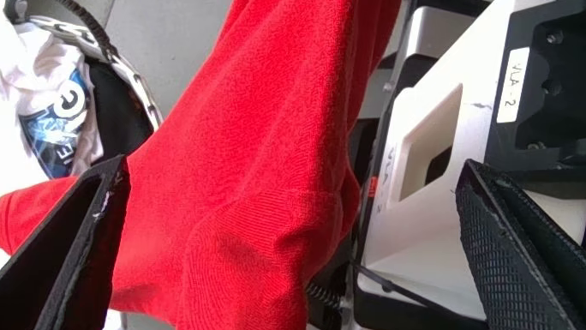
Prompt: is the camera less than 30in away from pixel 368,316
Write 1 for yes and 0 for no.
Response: 1

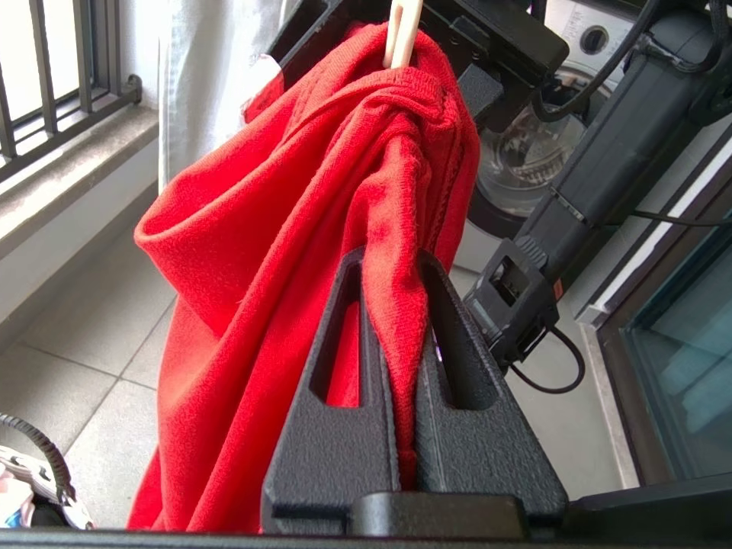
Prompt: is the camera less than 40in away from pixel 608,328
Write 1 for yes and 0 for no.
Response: 0

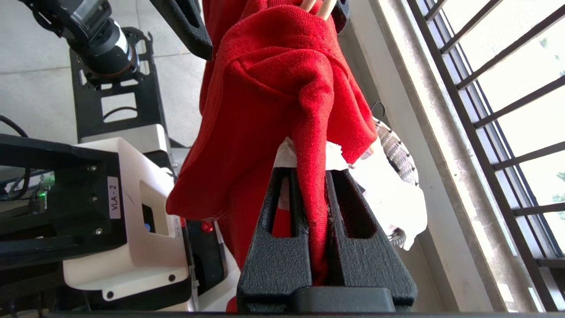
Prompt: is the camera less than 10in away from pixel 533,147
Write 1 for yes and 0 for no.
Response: 0

